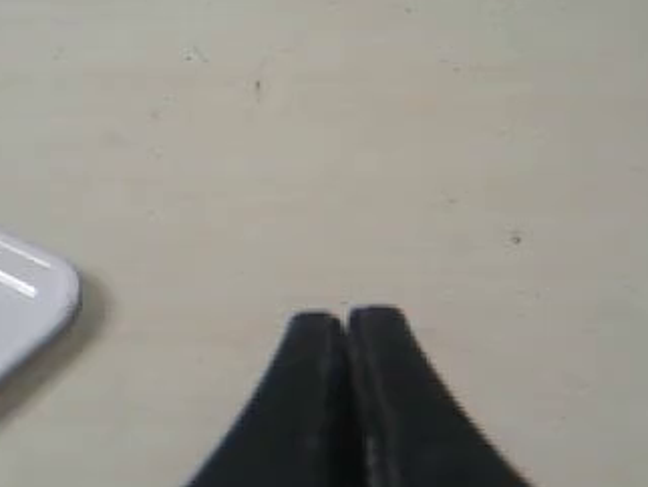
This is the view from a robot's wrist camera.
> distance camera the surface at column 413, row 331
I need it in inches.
~14.7 in.
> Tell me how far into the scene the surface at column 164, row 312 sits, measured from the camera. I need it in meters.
~0.392 m.
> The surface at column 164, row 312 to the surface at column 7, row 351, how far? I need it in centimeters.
~5.8 cm.
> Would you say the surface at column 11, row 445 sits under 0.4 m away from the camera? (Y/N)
Y.
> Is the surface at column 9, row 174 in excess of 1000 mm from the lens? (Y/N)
N.
